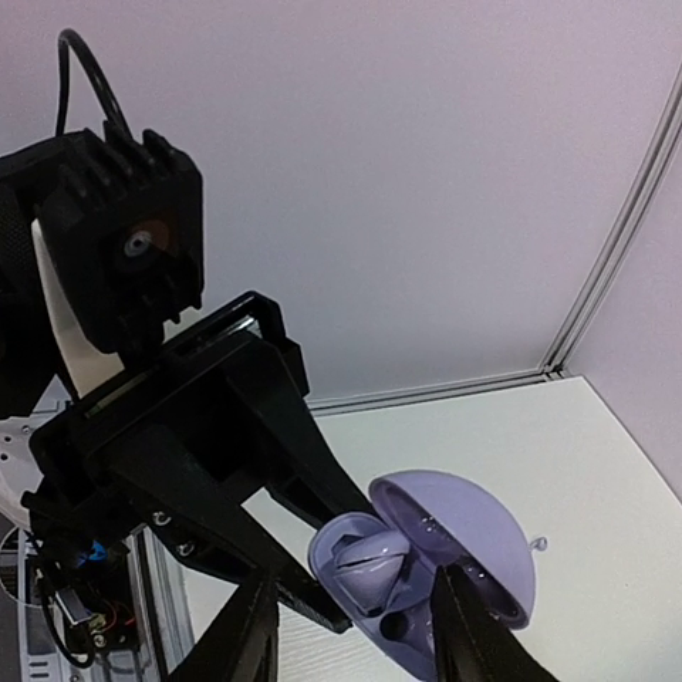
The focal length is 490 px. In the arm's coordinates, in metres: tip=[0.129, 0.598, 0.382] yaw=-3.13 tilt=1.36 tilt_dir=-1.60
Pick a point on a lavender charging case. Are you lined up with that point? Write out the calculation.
Lavender charging case: pixel (452, 522)
Where the gripper would land if lowered straight down: (349, 600)
Gap right in the picture ≈ 0.019 m
Gap up in the picture ≈ 0.012 m
Picture right, in the arm's axes = (cos(yaw), sin(yaw)) = (cos(-3.13), sin(-3.13)) = (-1.000, -0.012)
Picture up, in the arm's axes = (-sin(yaw), cos(yaw)) = (0.012, -1.000)
Move = gap right · picture right + gap up · picture up = 0.019 · (-1.000, -0.012) + 0.012 · (0.012, -1.000) = (-0.019, -0.012) m
New position = tip + move = (0.129, 0.598) + (-0.019, -0.012) = (0.110, 0.586) m
Length of the move = √((-0.019)² + (-0.012)²) = 0.022 m
Lined up (within 0.02 m)? 0.022 ≥ 0.02, so no
